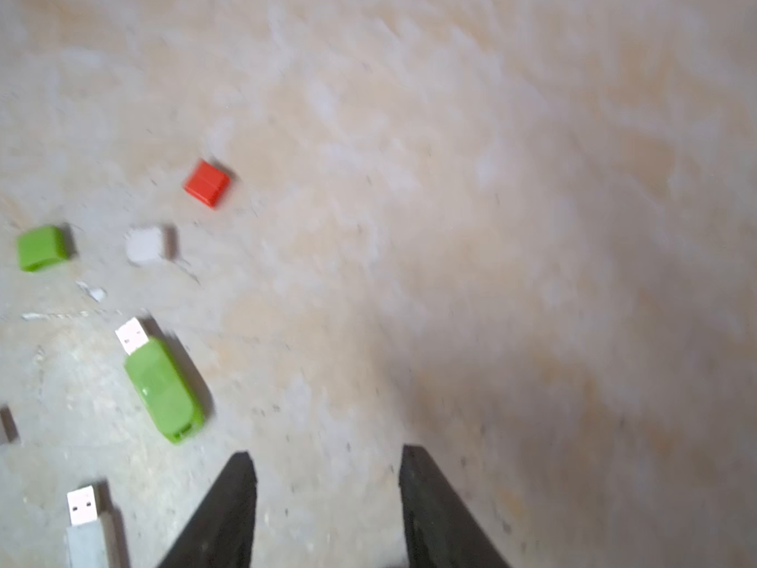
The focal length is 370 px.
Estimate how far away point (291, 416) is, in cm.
17.1
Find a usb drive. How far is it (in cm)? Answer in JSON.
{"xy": [171, 405], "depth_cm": 16.3}
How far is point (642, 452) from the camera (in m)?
0.17
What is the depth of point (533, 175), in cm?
18.6
